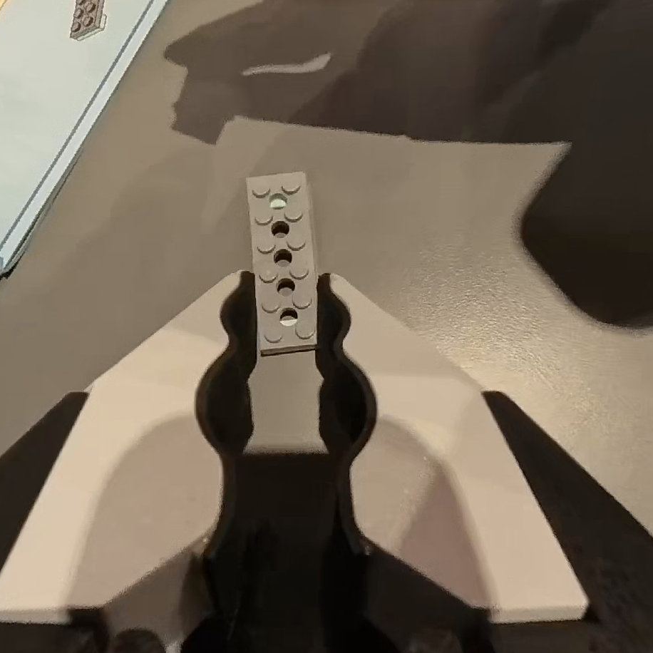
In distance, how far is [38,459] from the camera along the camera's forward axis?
0.08 metres

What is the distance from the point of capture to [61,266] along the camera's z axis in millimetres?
163

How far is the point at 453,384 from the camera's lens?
0.10 meters

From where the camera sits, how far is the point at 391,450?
0.279ft

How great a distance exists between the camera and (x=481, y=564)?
6.9cm

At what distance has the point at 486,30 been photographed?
0.17 metres

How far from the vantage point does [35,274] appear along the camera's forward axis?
163mm

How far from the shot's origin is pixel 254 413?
0.15 m
